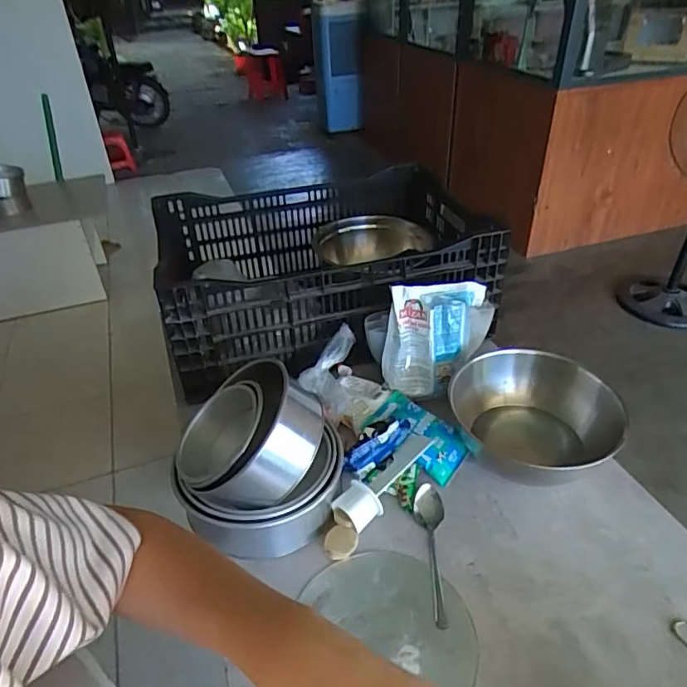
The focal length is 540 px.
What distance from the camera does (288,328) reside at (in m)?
0.902

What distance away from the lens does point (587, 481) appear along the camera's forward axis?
74.9cm

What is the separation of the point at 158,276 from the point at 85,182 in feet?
6.386

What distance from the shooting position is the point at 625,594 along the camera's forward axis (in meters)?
0.635

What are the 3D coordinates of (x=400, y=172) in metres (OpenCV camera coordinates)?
(0.127, -0.382, 1.198)

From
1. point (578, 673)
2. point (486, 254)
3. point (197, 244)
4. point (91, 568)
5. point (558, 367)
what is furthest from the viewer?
point (197, 244)

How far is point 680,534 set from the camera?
2.289 feet

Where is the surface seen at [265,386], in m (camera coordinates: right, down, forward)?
(-0.100, 0.054, 0.680)

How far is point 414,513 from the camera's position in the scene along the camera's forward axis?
716 mm

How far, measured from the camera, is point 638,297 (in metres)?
2.388

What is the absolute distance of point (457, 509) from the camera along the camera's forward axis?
2.439 ft

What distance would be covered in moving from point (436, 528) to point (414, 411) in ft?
0.628

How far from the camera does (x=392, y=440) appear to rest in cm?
76.2

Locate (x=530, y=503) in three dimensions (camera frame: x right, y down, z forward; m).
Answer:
(0.256, 0.218, 0.731)

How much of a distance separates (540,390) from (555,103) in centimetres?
212.7

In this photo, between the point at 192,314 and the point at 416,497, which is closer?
the point at 416,497

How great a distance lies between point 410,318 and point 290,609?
61.2 centimetres

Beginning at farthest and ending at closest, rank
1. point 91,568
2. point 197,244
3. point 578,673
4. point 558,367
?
1. point 197,244
2. point 558,367
3. point 578,673
4. point 91,568

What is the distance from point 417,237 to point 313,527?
27.60 inches

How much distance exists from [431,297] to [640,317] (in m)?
1.864

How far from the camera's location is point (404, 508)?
73.0cm

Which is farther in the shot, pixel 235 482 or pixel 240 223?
pixel 240 223
